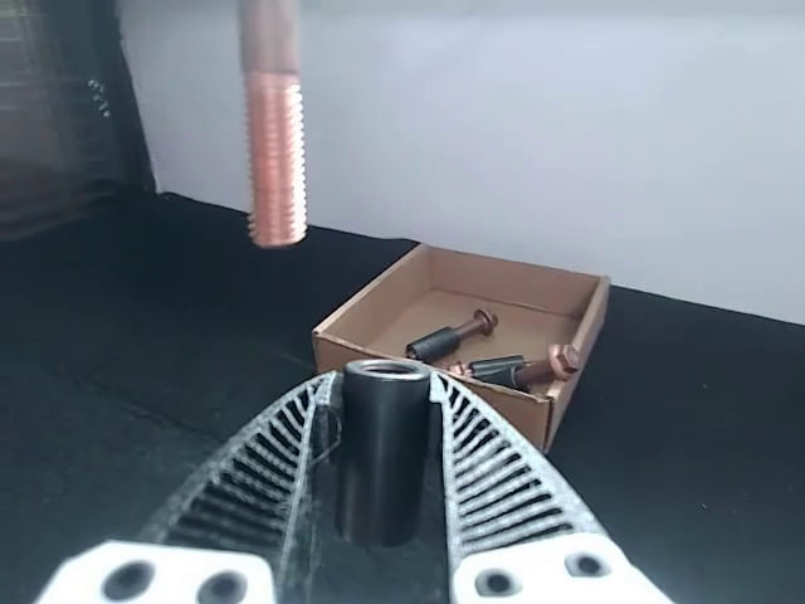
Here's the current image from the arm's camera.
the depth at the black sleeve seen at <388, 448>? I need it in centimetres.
11.9 cm
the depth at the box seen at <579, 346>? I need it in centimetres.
32.6 cm
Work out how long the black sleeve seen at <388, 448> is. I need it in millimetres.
40 mm
